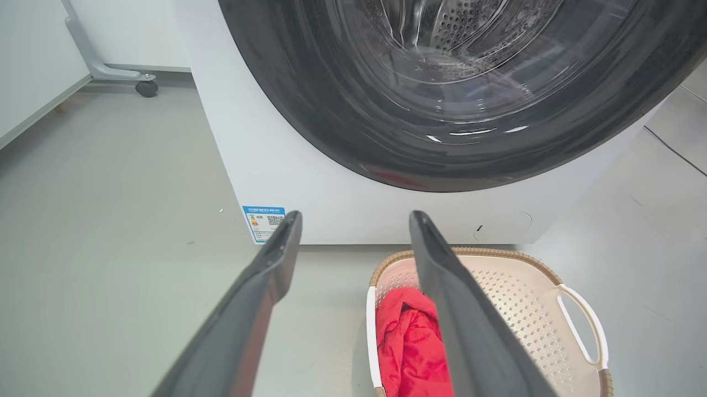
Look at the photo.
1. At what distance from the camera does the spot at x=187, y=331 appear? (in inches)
Approximately 16.5 in.
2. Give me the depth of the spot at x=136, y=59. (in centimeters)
Somewhere near 93.4 cm.
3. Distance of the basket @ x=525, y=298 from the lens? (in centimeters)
The basket @ x=525, y=298 sits about 42.2 cm away.
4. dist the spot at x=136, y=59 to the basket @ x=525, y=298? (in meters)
approx 1.381 m
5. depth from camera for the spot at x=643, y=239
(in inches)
Looks like 25.9 in.
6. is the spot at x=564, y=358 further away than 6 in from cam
yes
